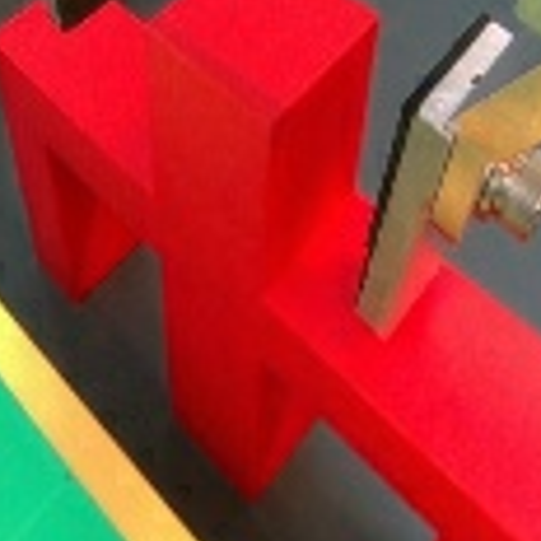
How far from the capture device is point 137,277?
0.749 ft

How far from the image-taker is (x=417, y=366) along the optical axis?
0.447ft

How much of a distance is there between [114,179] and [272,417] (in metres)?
0.057

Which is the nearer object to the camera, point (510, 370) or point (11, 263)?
point (510, 370)

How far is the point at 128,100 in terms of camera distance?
0.168 m

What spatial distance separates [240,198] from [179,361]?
0.061 m

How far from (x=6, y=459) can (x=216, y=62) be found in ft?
0.195

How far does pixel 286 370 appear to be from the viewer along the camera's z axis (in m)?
0.149

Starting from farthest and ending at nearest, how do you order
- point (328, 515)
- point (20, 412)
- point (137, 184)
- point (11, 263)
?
point (11, 263) → point (328, 515) → point (137, 184) → point (20, 412)

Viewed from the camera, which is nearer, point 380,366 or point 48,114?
point 380,366

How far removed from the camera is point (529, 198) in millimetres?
119

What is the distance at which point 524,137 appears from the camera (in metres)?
0.108

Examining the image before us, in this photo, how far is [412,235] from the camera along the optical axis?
128 millimetres

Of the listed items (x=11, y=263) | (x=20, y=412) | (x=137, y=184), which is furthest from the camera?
(x=11, y=263)

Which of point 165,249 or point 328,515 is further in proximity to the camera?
point 328,515

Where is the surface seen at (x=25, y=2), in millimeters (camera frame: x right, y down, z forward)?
(-95, -78, 272)

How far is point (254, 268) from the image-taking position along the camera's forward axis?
0.140m

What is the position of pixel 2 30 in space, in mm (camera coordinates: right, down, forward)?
(-69, -46, 180)

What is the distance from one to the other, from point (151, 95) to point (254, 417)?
2.46 inches

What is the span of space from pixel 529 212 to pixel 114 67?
0.100 metres

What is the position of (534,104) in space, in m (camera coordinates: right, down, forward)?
(0.036, -0.017, 0.106)

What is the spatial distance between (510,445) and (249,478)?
0.250ft

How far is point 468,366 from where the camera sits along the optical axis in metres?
0.137
